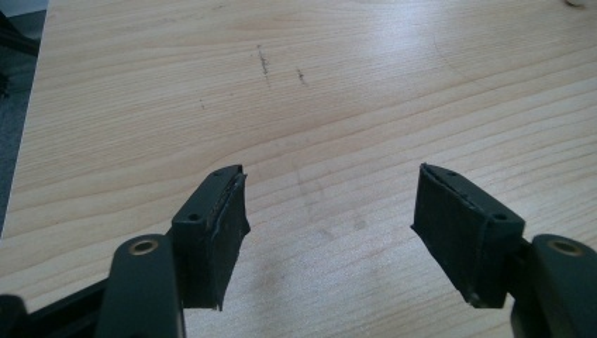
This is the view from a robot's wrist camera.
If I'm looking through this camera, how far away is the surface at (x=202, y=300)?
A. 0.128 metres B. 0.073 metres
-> B
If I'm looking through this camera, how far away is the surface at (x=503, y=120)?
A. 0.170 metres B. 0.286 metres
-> A
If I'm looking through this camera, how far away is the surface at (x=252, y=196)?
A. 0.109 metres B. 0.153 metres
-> B
